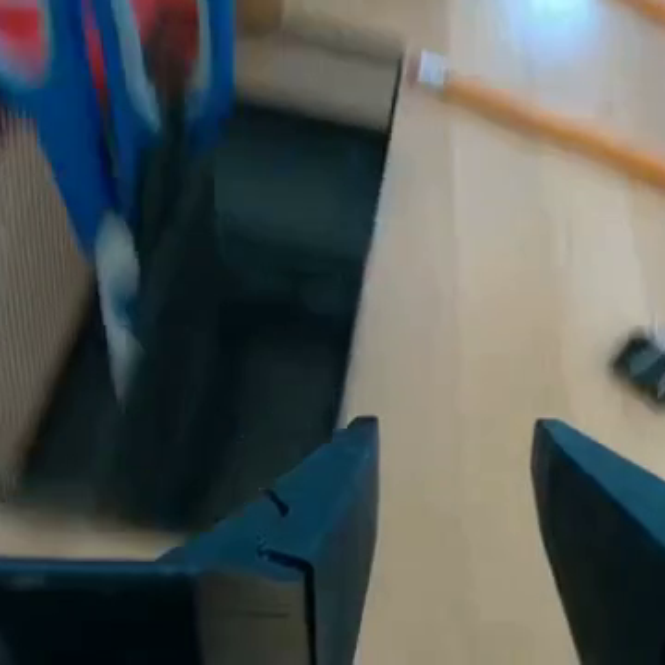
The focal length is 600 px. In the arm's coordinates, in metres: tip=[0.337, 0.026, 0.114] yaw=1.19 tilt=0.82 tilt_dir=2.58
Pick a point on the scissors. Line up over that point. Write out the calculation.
Scissors: pixel (45, 89)
Where the gripper would land: (364, 536)
Offset right in the picture: about -0.092 m
Offset up in the picture: about 0.083 m
Picture right, in the arm's axes = (cos(yaw), sin(yaw)) = (cos(1.19), sin(1.19)) = (0.372, 0.928)
Picture up, in the arm's axes = (-sin(yaw), cos(yaw)) = (-0.928, 0.372)
Move = offset right * picture right + offset up * picture up = -0.092 * (0.372, 0.928) + 0.083 * (-0.928, 0.372) = (-0.111, -0.055) m
New position = tip + move = (0.337, 0.026) + (-0.111, -0.055) = (0.226, -0.029) m
Distance to move = sqrt((-0.111)^2 + (-0.055)^2) = 0.124 m
Lined up before the move (within 0.02 m)? 0.124 >= 0.02, so no
